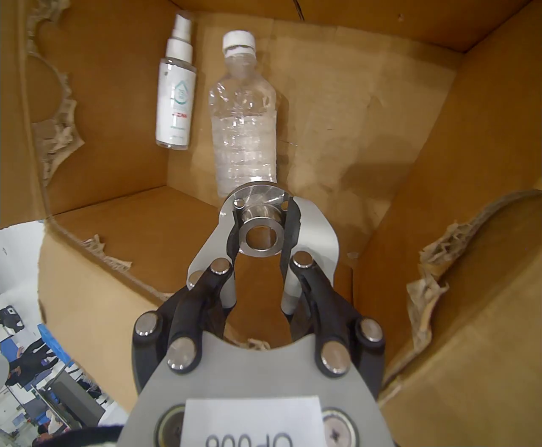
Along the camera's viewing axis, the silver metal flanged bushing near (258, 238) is 14.1 centimetres out.
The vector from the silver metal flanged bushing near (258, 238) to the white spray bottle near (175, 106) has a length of 19.2 centimetres.
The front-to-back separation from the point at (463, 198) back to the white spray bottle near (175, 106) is 13.5 centimetres.
